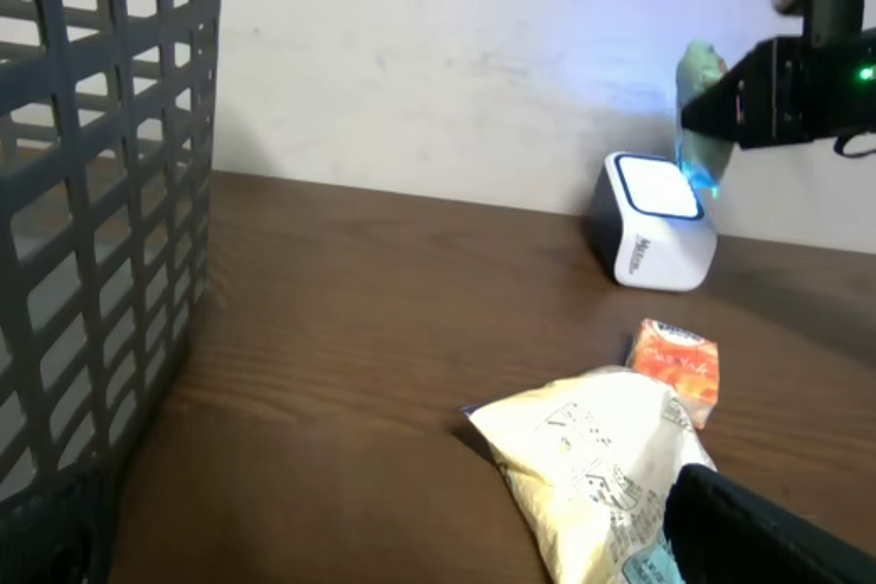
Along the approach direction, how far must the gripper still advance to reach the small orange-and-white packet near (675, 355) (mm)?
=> About 225mm.
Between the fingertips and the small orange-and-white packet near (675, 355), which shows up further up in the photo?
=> The small orange-and-white packet near (675, 355).
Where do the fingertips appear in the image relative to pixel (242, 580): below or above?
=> Above.
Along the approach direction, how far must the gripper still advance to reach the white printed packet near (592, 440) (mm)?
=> About 138mm.
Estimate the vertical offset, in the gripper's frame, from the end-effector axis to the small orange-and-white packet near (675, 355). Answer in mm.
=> Down 109mm.
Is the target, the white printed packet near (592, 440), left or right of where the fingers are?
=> Right.
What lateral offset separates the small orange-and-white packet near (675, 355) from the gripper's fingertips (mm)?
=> Right 175mm.
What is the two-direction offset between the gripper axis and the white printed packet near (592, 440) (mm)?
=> Right 94mm; down 103mm.
